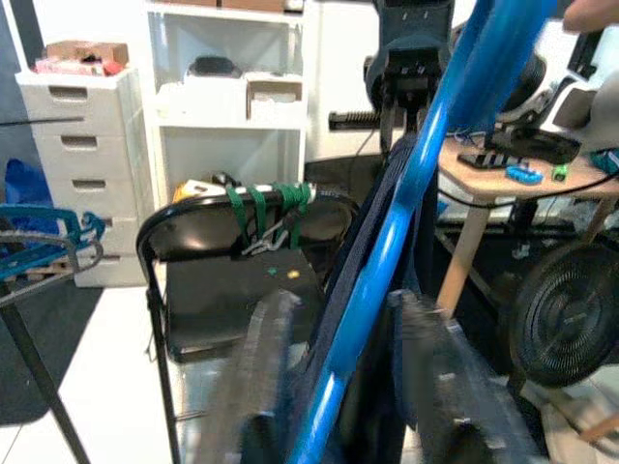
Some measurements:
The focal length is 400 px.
Distance of pixel (335,199) from the lens? (Unit: millimeters)
Answer: I'd estimate 689 millimeters.
Camera-to-pixel (389,102) range? (Unit: millimeters)
Answer: Around 256 millimeters.
Pixel (132,211) vs pixel (493,101): is the first one nearer the camera? Write 1 for yes and 0 for no.
Answer: 0
Could you estimate how far pixel (429,428) is from the camera? (Unit: millimeters)
Answer: It's 69 millimeters away.
Report the depth value at pixel (244,106). (Unit: millimeters)
Answer: Estimated at 1278 millimeters.
What distance is there between pixel (389,102) and pixel (429,428)? (Unit: millimeters)
Answer: Somewhere around 224 millimeters.
